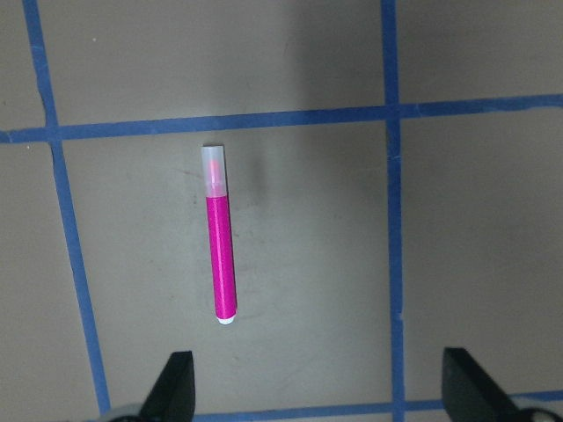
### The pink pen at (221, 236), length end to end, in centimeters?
The actual length of the pink pen at (221, 236) is close to 13.7 centimeters.

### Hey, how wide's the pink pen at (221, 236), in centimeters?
The pink pen at (221, 236) is roughly 1.6 centimeters across.

